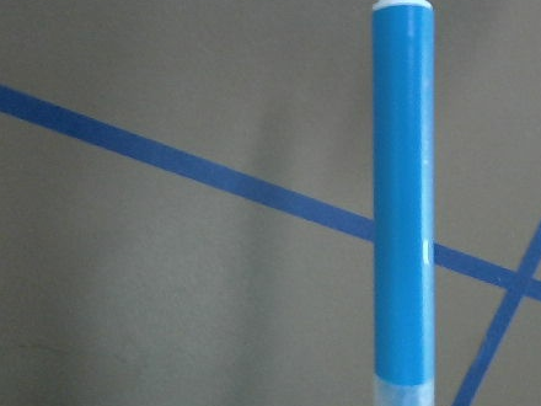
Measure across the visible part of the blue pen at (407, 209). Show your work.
Physical span ≈ 1.3 cm
Endpoints: (375, 209), (432, 209)
Span in the image = 432 − 375 = 57 px
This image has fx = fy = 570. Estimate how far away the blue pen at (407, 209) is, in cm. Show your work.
Distance from the camera = focal length × physical span / span in the image = 570 × 1.3 / 57 = 13.0 cm
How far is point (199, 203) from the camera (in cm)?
24.2
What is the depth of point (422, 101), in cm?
12.6
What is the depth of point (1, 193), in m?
0.223
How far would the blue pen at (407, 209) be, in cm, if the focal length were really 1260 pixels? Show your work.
Distance from the camera = focal length × physical span / span in the image = 1260 × 1.3 / 57 = 28.7 cm
